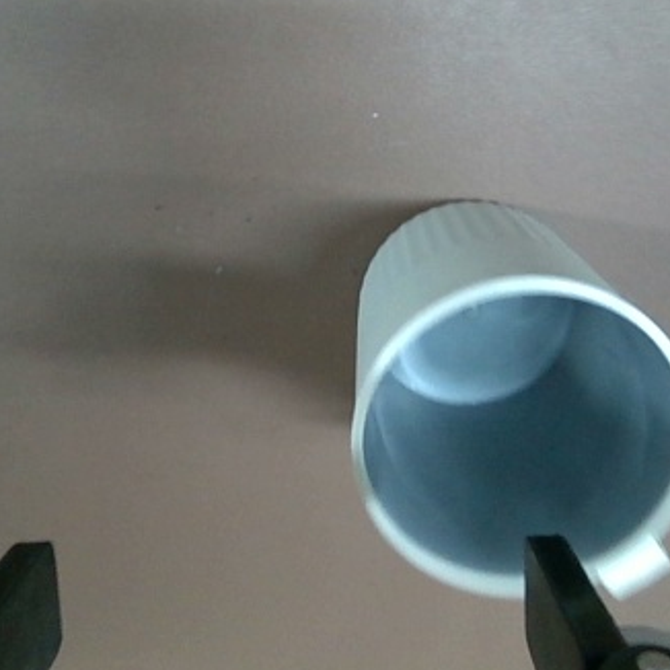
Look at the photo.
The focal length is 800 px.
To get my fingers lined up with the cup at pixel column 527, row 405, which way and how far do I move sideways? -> For the cup at pixel column 527, row 405: 72 millimeters right.
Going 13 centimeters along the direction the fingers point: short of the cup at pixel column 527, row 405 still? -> no
